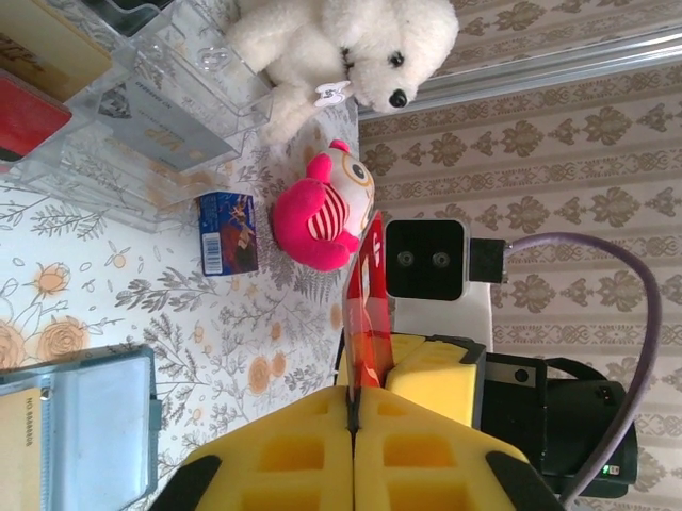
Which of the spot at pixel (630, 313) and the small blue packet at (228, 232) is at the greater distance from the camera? The spot at pixel (630, 313).
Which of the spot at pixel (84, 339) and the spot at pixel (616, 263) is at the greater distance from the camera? The spot at pixel (616, 263).
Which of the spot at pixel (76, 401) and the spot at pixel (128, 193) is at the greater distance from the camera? The spot at pixel (128, 193).
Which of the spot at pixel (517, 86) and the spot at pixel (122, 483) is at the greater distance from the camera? The spot at pixel (517, 86).
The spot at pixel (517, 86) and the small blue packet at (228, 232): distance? Roughly 25.2 inches.
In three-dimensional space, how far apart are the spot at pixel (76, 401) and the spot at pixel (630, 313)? Roughly 29.9 inches.
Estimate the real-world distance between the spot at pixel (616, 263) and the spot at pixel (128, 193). Roughly 28.5 inches.
